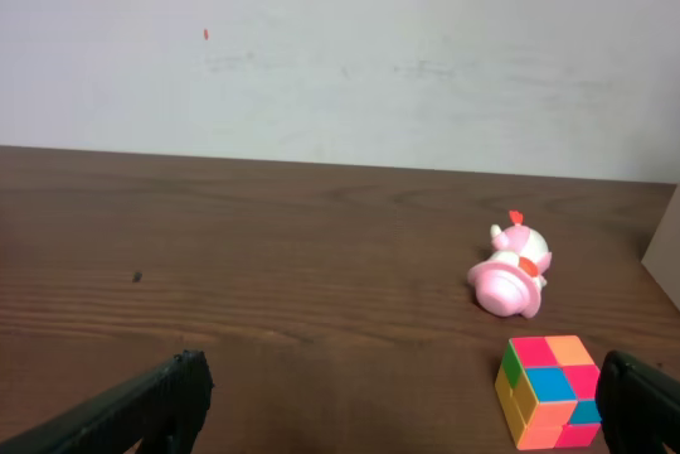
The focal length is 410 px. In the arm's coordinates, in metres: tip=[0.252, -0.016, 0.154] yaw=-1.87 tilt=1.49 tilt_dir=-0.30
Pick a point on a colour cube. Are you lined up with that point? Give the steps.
Colour cube: pixel (547, 380)
Where the gripper would land if it went straight down: below the image
Error right in the image ≈ 0.102 m
Error up in the image ≈ 0.100 m
Image right, in the arm's axes = (cos(yaw), sin(yaw)) = (cos(-1.87), sin(-1.87)) = (-0.295, -0.956)
Image up, in the arm's axes = (-sin(yaw), cos(yaw)) = (0.956, -0.295)
Move = error right × image right + error up × image up = 0.102 × (-0.295, -0.956) + 0.100 × (0.956, -0.295) = (0.066, -0.127) m
New position = tip + move = (0.252, -0.016) + (0.066, -0.127) = (0.318, -0.143) m
Distance to move = √(0.066² + (-0.127)²) = 0.143 m
Lined up (within 0.02 m)? 0.143 ≥ 0.02, so no
